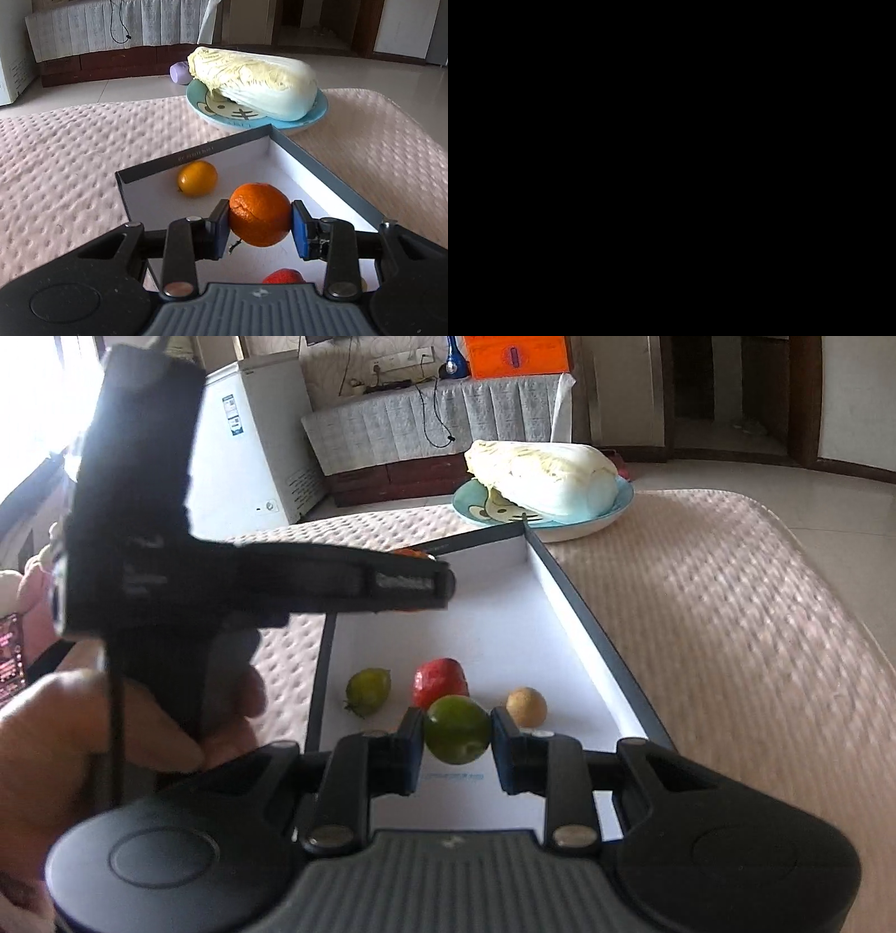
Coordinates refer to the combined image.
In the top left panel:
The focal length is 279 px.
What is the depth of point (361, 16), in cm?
237.5
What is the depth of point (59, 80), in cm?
139.2
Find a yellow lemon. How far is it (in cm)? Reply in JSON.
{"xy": [197, 177], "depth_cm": 24.7}
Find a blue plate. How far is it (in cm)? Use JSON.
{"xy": [318, 116], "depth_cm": 36.5}
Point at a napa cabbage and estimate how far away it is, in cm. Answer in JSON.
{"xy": [258, 81], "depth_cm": 35.2}
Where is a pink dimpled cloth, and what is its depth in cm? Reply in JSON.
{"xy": [57, 161], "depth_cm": 27.6}
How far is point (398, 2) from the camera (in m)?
2.133
